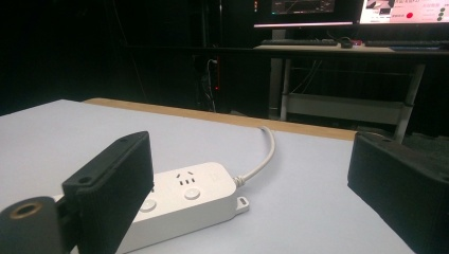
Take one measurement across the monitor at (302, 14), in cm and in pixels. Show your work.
Real size ≈ 65.0 cm
Edges: (255, 14), (359, 14)
Size in the image = 359 - 255 = 104 px
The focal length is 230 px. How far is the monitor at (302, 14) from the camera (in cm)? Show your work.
Depth = focal length * real size / size in the image = 230 * 65.0 / 104 = 143.8 cm
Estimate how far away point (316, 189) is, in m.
0.280
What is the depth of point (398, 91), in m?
1.822
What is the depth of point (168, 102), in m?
1.738
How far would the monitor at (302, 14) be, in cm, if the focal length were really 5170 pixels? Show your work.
Depth = focal length * real size / size in the image = 5170 * 65.0 / 104 = 3231.2 cm
